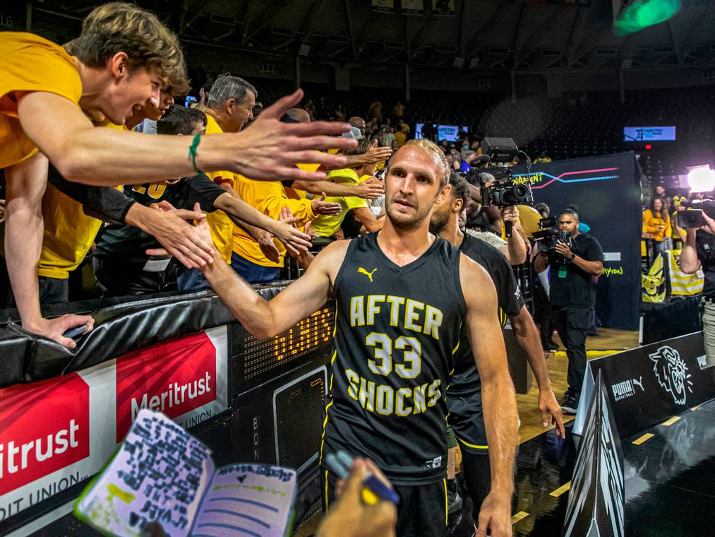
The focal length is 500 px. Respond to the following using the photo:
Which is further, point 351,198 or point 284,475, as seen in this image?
point 351,198

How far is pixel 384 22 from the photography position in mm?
16205

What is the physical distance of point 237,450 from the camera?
8.11ft

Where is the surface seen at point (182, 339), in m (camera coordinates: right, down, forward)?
(-0.77, 0.31, 2.20)

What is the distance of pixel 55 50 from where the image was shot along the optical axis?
4.50 ft

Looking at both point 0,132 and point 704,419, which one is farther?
point 704,419

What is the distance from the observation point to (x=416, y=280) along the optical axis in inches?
75.4

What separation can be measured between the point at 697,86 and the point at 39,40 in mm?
24746

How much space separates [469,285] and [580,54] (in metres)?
20.0

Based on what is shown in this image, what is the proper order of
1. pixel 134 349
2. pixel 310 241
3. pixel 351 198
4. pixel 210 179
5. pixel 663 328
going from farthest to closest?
1. pixel 663 328
2. pixel 351 198
3. pixel 210 179
4. pixel 310 241
5. pixel 134 349

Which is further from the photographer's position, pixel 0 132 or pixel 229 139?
pixel 0 132

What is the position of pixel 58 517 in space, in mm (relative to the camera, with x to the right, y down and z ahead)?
(-947, 789, 1578)

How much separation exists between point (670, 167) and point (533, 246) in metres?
16.3

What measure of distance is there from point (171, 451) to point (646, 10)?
1966cm

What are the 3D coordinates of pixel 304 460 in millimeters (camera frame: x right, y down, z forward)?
(-328, 1187, 3085)

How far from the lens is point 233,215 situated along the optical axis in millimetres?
2620

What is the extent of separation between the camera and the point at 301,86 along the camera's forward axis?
16.0 metres

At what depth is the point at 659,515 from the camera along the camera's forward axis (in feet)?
10.4

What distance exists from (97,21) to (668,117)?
2356 cm

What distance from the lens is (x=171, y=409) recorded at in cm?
209

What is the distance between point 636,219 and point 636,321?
5.58ft

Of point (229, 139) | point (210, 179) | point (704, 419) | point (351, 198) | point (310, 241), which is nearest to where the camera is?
point (229, 139)

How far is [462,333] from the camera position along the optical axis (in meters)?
2.82
